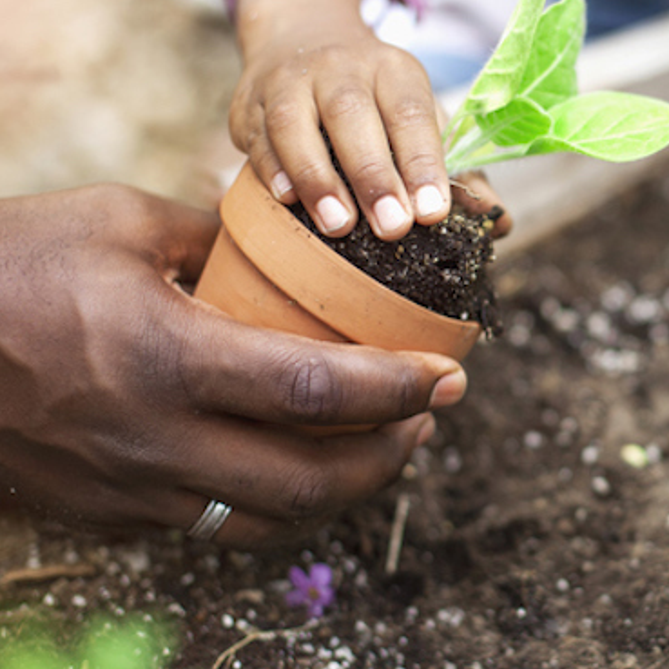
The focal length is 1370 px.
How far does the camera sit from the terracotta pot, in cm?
37.4 cm
